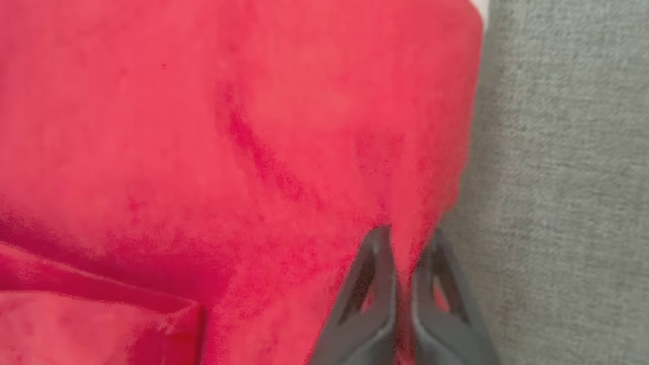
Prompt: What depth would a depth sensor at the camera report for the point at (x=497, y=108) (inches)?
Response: About 4.5 inches from the camera.

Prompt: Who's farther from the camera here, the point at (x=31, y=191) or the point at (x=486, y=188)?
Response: I'd go with the point at (x=31, y=191).

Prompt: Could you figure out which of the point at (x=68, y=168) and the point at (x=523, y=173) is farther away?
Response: I think the point at (x=68, y=168).

